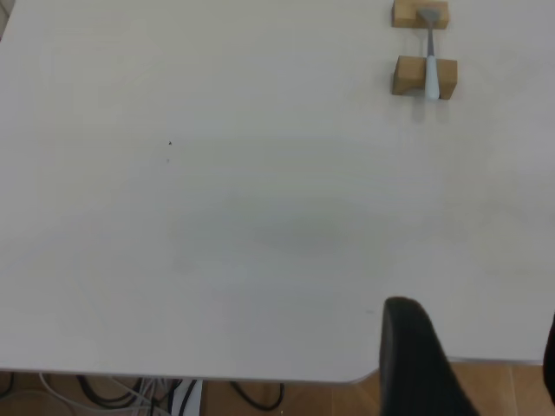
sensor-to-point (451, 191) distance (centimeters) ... 52.1
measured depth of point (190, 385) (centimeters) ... 101.6
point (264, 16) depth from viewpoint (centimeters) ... 62.3
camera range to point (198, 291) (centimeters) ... 48.3
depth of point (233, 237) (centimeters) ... 50.5
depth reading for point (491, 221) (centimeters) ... 50.7
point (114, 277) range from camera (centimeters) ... 49.0
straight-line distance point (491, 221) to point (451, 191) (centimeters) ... 4.6
